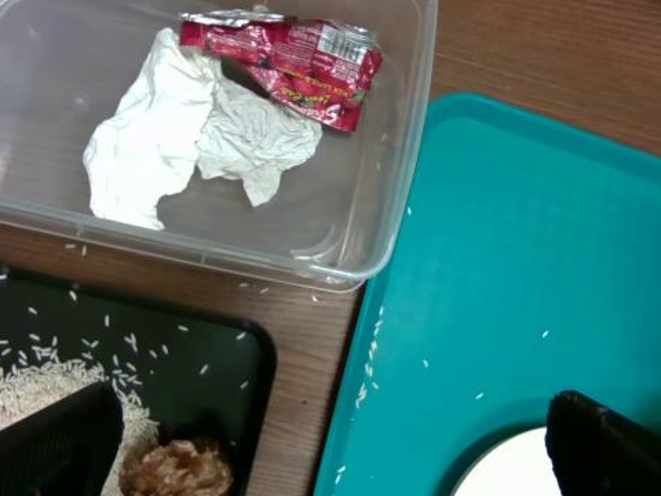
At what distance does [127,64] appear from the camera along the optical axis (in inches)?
12.74

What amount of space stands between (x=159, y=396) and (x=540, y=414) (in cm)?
27.7

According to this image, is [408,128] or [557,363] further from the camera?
[557,363]

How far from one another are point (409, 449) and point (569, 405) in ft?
0.841

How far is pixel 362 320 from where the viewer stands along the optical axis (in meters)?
0.317

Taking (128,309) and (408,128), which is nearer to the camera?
(408,128)

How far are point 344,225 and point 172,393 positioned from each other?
6.54 inches

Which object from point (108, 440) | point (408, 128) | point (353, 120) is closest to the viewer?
point (108, 440)

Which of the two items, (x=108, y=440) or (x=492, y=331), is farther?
(x=492, y=331)

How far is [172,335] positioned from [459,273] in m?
0.212

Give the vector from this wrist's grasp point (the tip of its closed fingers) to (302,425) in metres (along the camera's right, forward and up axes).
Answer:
(-0.020, 0.218, -0.090)

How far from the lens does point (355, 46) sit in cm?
31.3

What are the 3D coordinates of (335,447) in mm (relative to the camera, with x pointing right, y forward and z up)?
(3, 307, -137)

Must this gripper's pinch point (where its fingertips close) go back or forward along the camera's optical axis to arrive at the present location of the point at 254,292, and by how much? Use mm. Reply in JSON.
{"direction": "forward", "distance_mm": 225}

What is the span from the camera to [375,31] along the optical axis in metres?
0.304

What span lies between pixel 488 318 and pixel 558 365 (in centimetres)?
6.7

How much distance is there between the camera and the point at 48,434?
0.239ft

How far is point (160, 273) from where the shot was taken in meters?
0.314

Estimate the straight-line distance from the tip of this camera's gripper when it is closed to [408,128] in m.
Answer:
0.185

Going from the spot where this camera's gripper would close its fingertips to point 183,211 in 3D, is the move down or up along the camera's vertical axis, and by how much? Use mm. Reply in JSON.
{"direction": "up", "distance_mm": 59}

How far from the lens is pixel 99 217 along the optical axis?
0.288 meters

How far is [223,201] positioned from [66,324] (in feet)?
0.433

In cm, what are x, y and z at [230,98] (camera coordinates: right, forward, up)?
(-6.7, 30.3, 10.1)

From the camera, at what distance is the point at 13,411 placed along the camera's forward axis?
286mm

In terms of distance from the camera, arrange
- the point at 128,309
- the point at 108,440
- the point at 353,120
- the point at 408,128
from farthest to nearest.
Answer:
the point at 353,120, the point at 128,309, the point at 408,128, the point at 108,440

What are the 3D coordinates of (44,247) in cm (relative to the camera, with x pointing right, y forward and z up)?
(-19.5, 30.5, 0.0)

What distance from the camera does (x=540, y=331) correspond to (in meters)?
0.342
